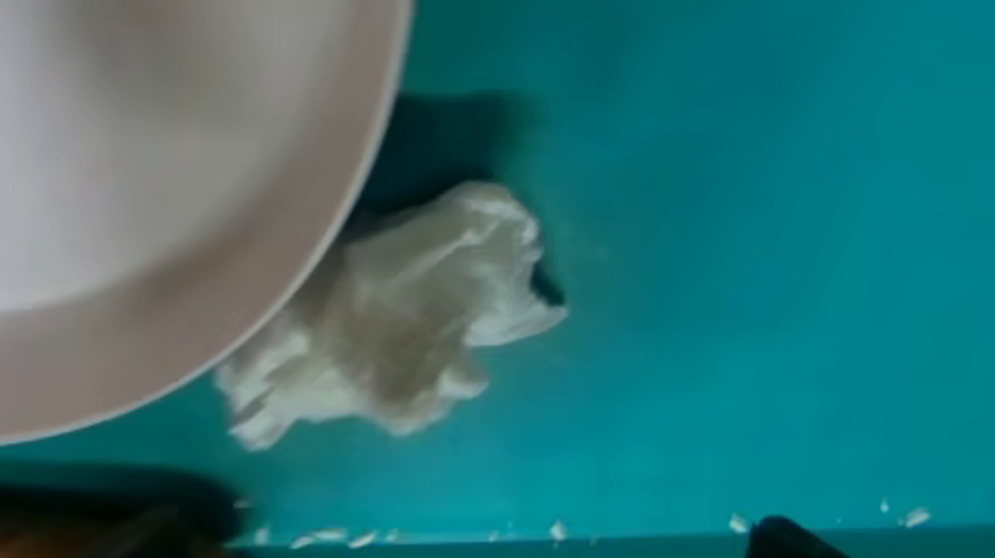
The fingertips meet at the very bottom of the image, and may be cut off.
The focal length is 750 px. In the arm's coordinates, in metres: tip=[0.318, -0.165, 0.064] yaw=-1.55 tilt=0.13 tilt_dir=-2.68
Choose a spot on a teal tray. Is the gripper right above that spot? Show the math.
Teal tray: at (820, 83)
Spot straight below the gripper: (459, 414)
Offset right in the image: about 0.062 m
Offset up in the image: about 0.042 m
Image right, in the arm's axes = (cos(yaw), sin(yaw)) = (cos(-1.55), sin(-1.55)) = (0.021, -1.000)
Image up, in the arm's axes = (-sin(yaw), cos(yaw)) = (1.000, 0.021)
Move = offset right * image right + offset up * image up = 0.062 * (0.021, -1.000) + 0.042 * (1.000, 0.021) = (0.043, -0.061) m
Target = tip + move = (0.318, -0.165) + (0.043, -0.061) = (0.361, -0.226) m
Length of the move = sqrt(0.043^2 + (-0.061)^2) = 0.075 m
Lined up (within 0.02 m)? 0.075 >= 0.02, so no
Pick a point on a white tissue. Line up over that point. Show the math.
White tissue: at (417, 293)
Spot straight below the gripper: (459, 414)
Offset right in the image: about -0.006 m
Offset up in the image: about 0.017 m
Image right, in the arm's axes = (cos(yaw), sin(yaw)) = (cos(-1.55), sin(-1.55)) = (0.021, -1.000)
Image up, in the arm's axes = (-sin(yaw), cos(yaw)) = (1.000, 0.021)
Move = offset right * image right + offset up * image up = -0.006 * (0.021, -1.000) + 0.017 * (1.000, 0.021) = (0.017, 0.006) m
Target = tip + move = (0.318, -0.165) + (0.017, 0.006) = (0.335, -0.159) m
Length of the move = sqrt(0.017^2 + 0.006^2) = 0.018 m
Already lined up (within 0.02 m)? 0.018 < 0.02, so yes
